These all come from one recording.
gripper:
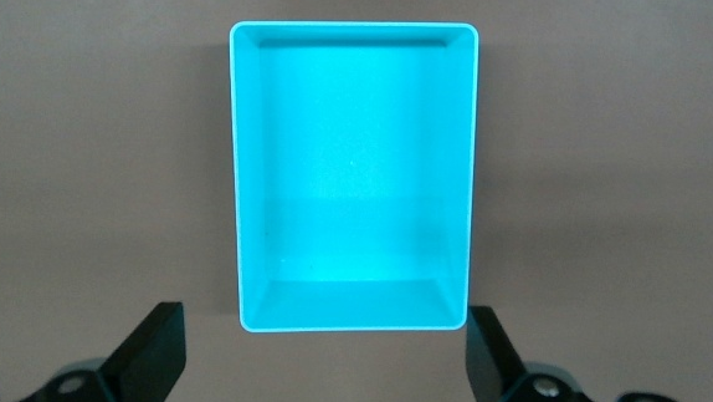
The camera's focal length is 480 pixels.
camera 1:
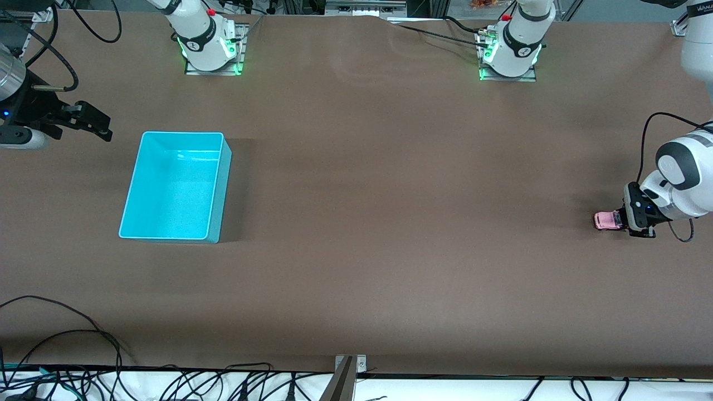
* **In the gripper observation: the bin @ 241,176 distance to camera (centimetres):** 47
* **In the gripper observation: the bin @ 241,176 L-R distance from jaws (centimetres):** left 10
